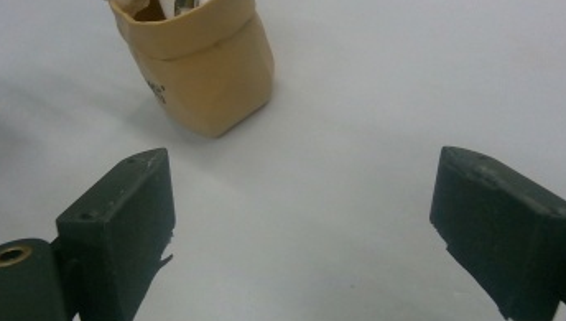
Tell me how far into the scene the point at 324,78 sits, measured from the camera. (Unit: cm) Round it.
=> Approximately 23 cm.
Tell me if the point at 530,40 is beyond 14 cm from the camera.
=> Yes.
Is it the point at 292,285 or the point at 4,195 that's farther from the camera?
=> The point at 4,195.
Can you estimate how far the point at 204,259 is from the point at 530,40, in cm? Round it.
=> Approximately 22 cm.
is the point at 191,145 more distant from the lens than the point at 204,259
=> Yes.
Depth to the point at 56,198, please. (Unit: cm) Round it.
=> Approximately 20 cm.
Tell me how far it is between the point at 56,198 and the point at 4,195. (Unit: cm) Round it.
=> Approximately 4 cm.
